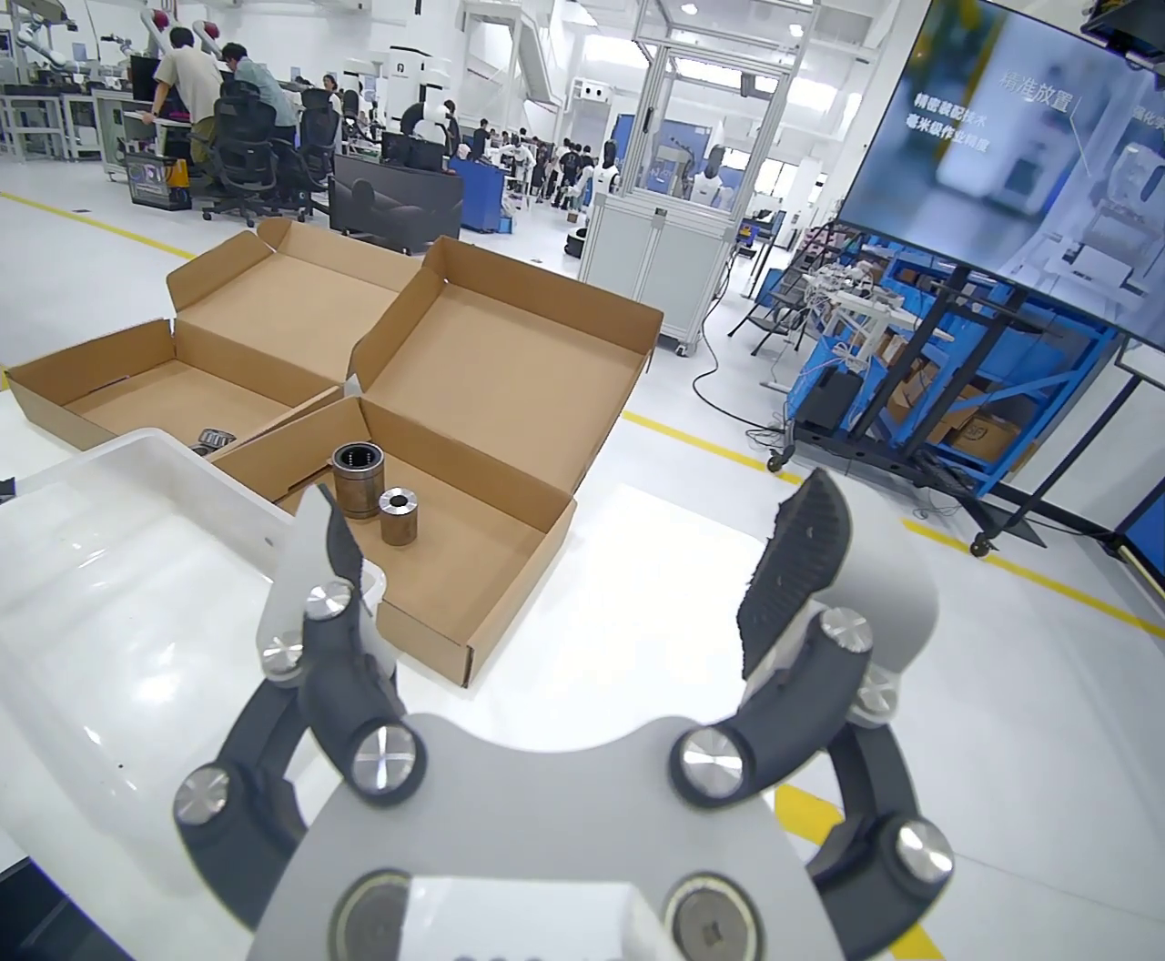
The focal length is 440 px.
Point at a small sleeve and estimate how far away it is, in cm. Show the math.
Pixel: (398, 517)
Edge pixels: (398, 487), (398, 546)
Apparent size = 546 − 487 = 59 px
Real size ≈ 6.3 cm
Distance from the camera = focal length × real size / apparent size = 440 × 6.3 / 59 = 47.0 cm
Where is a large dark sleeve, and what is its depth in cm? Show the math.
Pixel: (356, 478)
Edge pixels: (358, 441), (358, 519)
Apparent size = 519 − 441 = 78 px
Real size ≈ 8.4 cm
Distance from the camera = focal length × real size / apparent size = 440 × 8.4 / 78 = 47.4 cm
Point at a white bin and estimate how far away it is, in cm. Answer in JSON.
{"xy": [107, 583], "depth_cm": 36.2}
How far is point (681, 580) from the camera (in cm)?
50.6
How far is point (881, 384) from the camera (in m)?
1.976
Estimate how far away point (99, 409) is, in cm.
51.5
